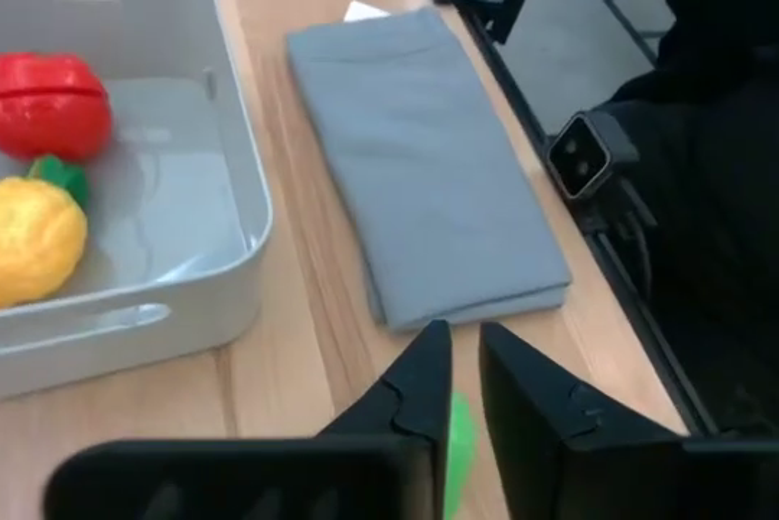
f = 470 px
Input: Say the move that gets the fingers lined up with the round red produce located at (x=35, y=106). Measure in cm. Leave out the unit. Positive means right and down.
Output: (-18.6, -5.1)
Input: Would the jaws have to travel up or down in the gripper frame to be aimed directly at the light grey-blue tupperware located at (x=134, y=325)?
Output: down
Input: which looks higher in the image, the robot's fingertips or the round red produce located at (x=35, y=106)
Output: The round red produce located at (x=35, y=106).
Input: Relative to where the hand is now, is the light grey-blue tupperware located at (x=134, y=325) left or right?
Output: left
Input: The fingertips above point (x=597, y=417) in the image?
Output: Yes.
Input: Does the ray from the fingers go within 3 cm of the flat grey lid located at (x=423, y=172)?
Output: Yes.
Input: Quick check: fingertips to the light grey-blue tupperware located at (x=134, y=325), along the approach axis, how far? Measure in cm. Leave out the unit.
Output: 5.0
